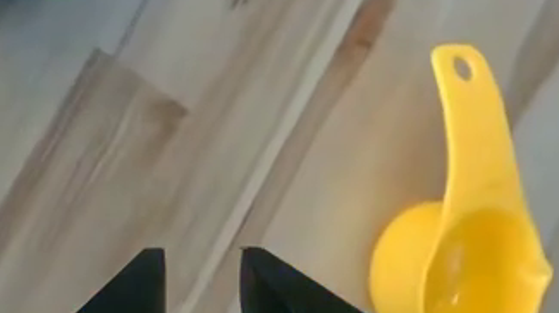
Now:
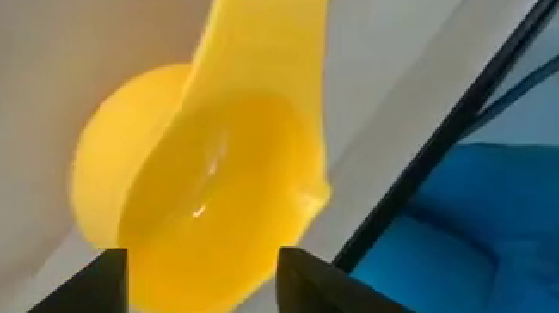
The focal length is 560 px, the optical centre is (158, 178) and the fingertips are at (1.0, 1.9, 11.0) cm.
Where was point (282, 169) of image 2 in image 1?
[510, 259]
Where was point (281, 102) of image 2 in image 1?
[499, 212]
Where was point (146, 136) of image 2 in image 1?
[422, 253]
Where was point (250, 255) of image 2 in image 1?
out of view
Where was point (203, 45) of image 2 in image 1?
[449, 185]
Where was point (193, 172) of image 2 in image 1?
[445, 271]
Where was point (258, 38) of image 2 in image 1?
[478, 175]
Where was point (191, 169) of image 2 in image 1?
[444, 269]
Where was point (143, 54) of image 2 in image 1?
[397, 199]
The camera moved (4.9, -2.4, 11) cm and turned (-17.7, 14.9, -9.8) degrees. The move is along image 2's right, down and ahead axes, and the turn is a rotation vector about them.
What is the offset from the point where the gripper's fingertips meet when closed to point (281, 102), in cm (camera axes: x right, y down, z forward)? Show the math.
Same point in image 1: (499, 212)
Lens distortion: too large to triangulate
Estimated depth ~ 14.3 cm
Right of the camera = (x - centre x) * depth / focal length = (281 - 158) * 14.3 / 560 = 3.1 cm
Down from the camera = (y - centre y) * depth / focal length = (102 - 178) * 14.3 / 560 = -1.9 cm
Offset = (right, down, depth) - fingertips = (3.1, -1.9, 14.3) - (1.0, 1.9, 11.0) = (2.1, -3.8, 3.3) cm
If I closed now, would that point be between the fingertips? no
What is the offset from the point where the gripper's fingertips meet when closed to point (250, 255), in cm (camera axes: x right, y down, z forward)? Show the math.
Same point in image 1: out of view, so can't triangulate
Estimated depth ~ 17.2 cm
Right of the camera = (x - centre x) * depth / focal length = (250 - 158) * 17.2 / 560 = 2.8 cm
Down from the camera = (y - centre y) * depth / focal length = (255 - 178) * 17.2 / 560 = 2.4 cm
Offset = (right, down, depth) - fingertips = (2.8, 2.4, 17.2) - (1.0, 1.9, 11.0) = (1.8, 0.5, 6.2) cm
If I closed now, would that point be between the fingertips? no
